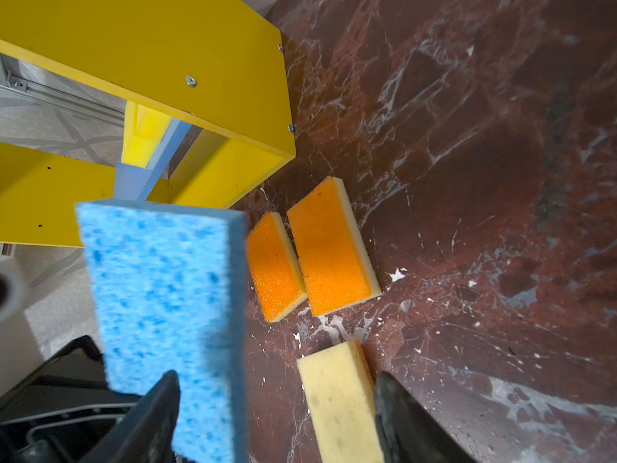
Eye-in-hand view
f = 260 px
the light blue sponge located at 166,257 distance from fingertips:
6 cm
the shelved orange sponge located at 341,278 L/R:
right
estimated depth of the shelved orange sponge located at 341,278:
24 cm
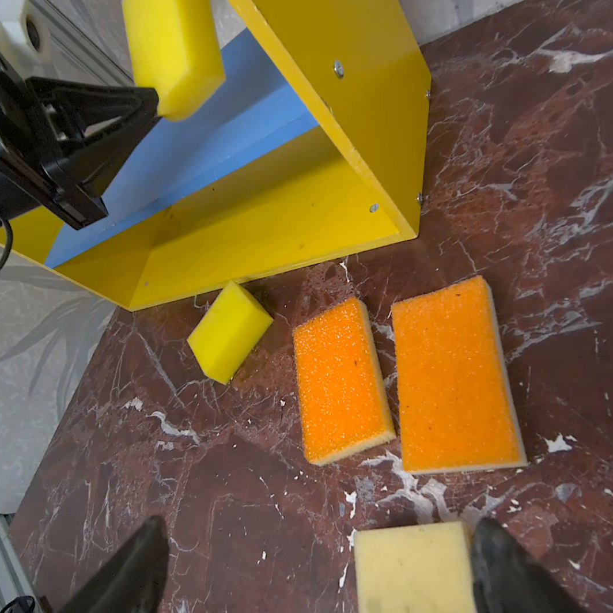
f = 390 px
the orange sponge located at 457,417 distance from fingertips:
17 cm
the blue board located at 254,115 L/R:
left
estimated depth of the blue board located at 254,115:
30 cm
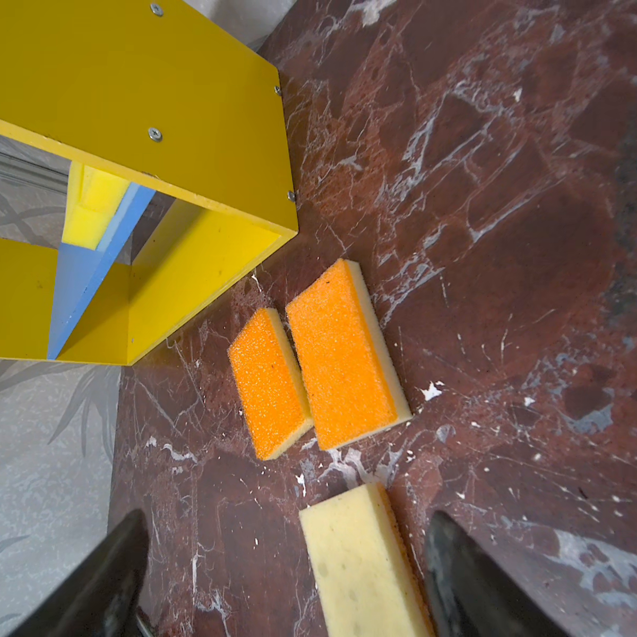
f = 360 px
the orange sponge located at 356,396 distance from fingertips:
15 cm
the pale yellow sponge located at 371,598 L/R:
right
estimated depth of the pale yellow sponge located at 371,598:
21 cm
